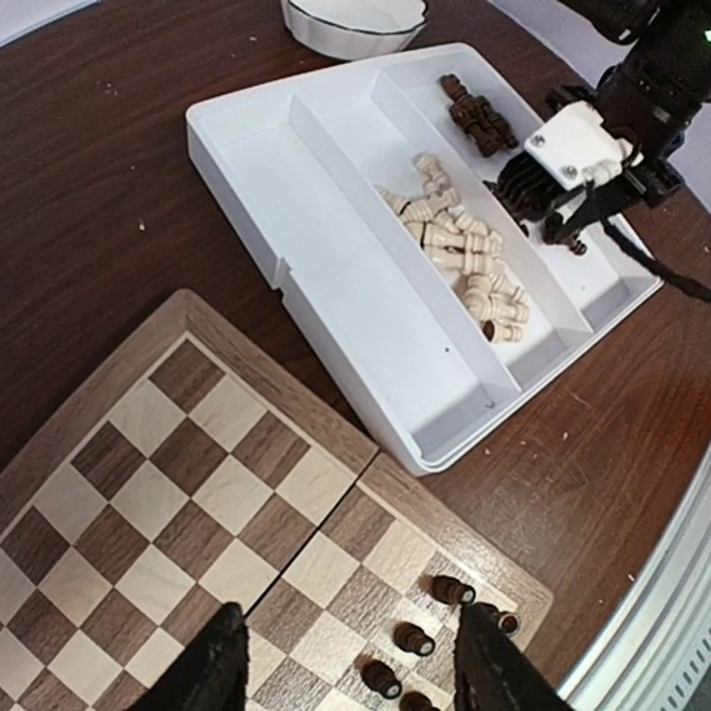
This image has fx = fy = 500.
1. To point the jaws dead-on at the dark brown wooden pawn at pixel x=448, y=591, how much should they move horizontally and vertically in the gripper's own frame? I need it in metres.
You'd move 0.049 metres right and 0.112 metres down.
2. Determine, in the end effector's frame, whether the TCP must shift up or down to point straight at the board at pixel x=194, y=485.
The gripper should go down.
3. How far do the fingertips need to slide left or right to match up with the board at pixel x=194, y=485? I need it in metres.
Should be 0.079 metres left.
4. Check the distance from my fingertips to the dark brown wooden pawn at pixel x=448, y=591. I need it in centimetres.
Approximately 16.0 centimetres.
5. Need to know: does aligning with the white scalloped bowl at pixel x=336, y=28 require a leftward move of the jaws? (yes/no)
Yes.
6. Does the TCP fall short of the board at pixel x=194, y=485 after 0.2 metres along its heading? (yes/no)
No.
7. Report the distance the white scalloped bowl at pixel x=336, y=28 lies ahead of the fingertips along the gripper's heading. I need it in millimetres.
Around 367 millimetres to go.
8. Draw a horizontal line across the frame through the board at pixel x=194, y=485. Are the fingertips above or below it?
The fingertips appear below the board at pixel x=194, y=485 in the frame.
